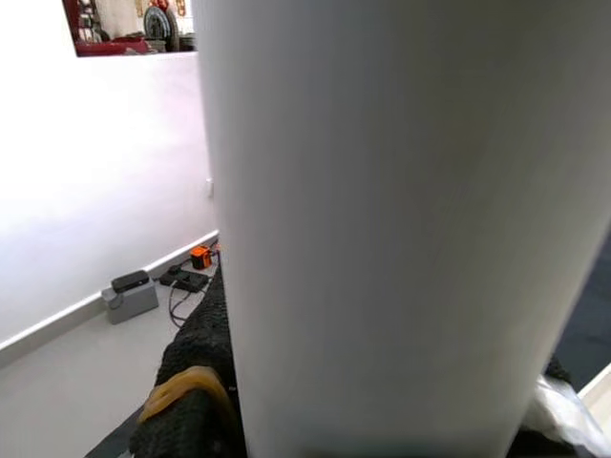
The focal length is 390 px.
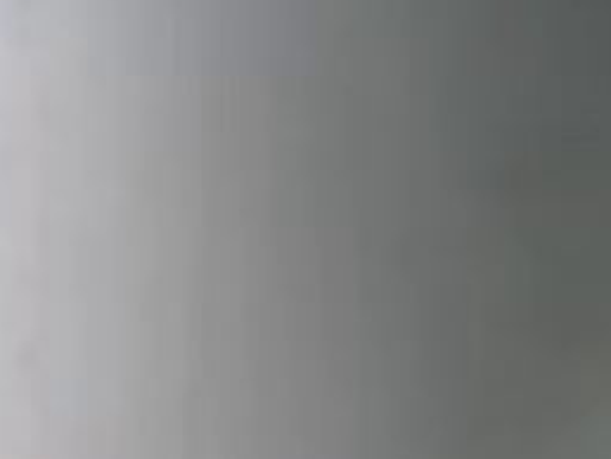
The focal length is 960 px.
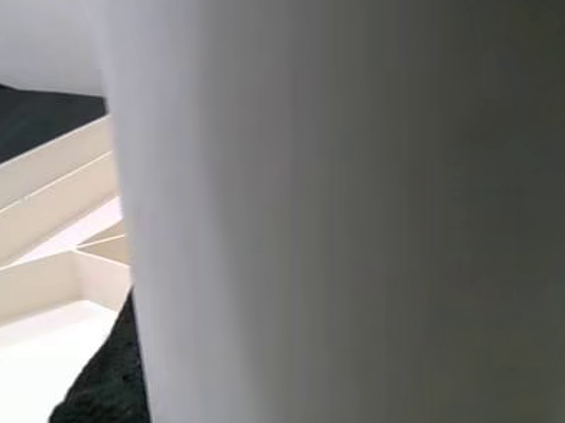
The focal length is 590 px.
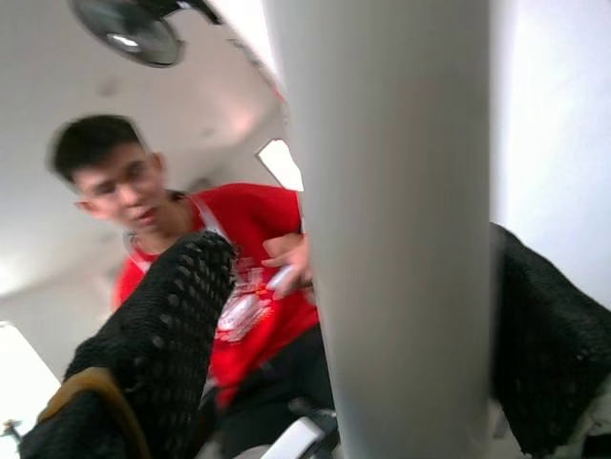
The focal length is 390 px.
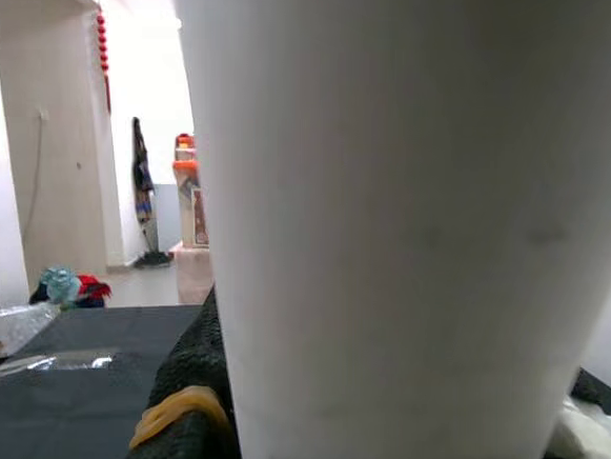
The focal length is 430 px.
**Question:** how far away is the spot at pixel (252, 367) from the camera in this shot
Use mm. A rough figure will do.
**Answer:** 64

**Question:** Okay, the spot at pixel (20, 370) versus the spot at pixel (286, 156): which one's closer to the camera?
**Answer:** spot at pixel (286, 156)

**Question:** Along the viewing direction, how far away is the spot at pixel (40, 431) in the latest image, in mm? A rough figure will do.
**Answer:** 416

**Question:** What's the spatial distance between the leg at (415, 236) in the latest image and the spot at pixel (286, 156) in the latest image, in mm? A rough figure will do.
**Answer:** 17

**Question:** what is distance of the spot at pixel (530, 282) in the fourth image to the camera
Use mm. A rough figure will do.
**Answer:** 64

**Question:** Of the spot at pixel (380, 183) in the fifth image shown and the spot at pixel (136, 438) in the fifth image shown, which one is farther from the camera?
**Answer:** spot at pixel (136, 438) in the fifth image shown

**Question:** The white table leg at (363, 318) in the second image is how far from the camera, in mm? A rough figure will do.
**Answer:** 45

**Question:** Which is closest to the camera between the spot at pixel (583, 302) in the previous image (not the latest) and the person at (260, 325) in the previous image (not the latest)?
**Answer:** spot at pixel (583, 302) in the previous image (not the latest)

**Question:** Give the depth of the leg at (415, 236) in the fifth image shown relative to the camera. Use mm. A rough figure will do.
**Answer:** 48

